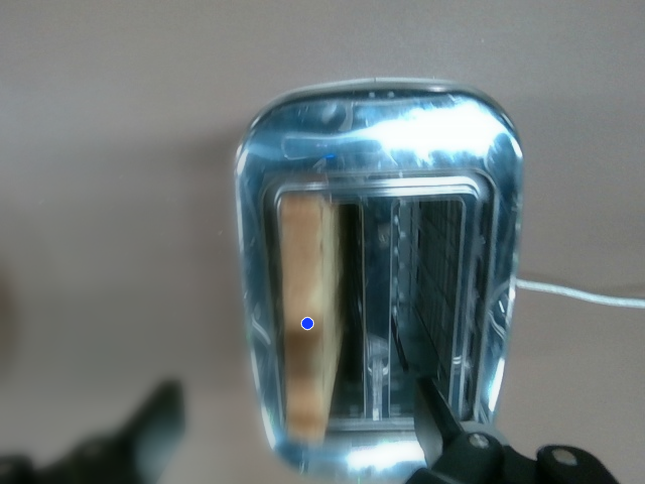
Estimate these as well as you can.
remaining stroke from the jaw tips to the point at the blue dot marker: 0.016 metres
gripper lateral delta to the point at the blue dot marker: right: 0.003 metres
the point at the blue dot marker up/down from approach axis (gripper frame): up: 0.022 metres
